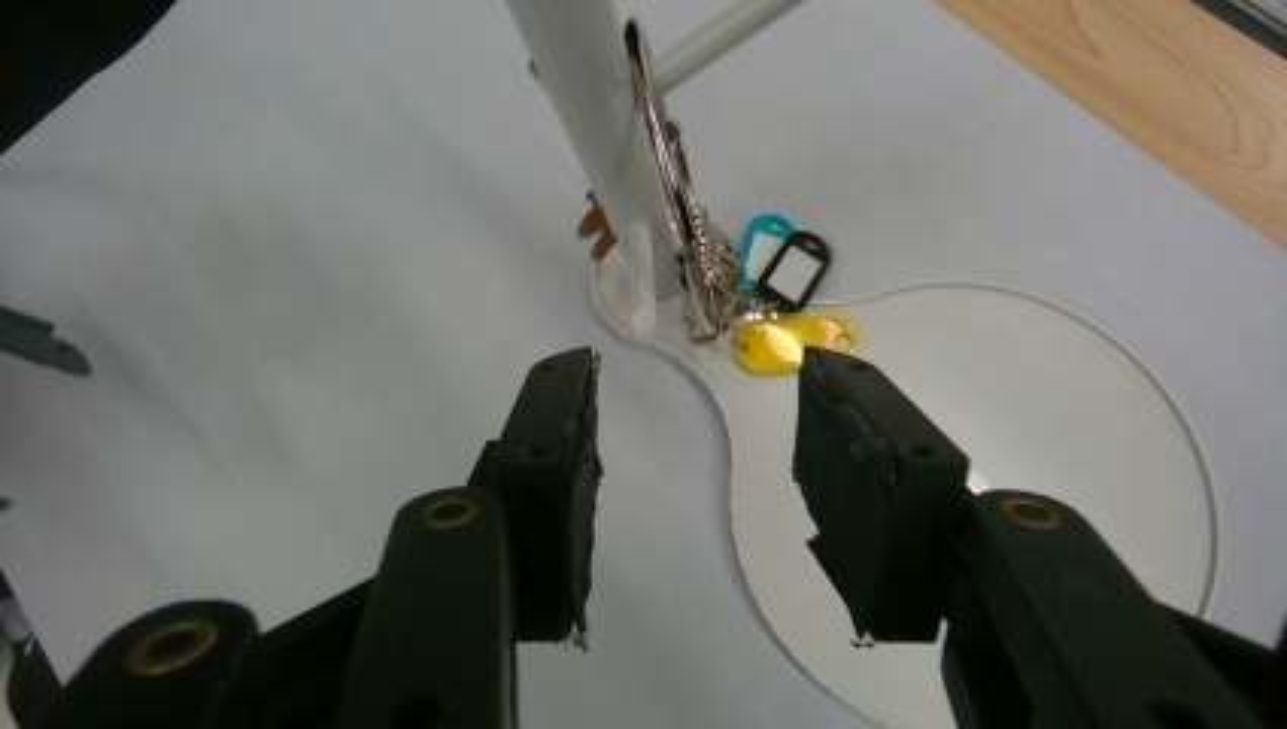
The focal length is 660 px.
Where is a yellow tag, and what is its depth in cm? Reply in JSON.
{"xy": [769, 341], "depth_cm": 26.9}
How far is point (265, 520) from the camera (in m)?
0.300
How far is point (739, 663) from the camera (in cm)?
25.4
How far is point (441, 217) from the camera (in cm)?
31.7
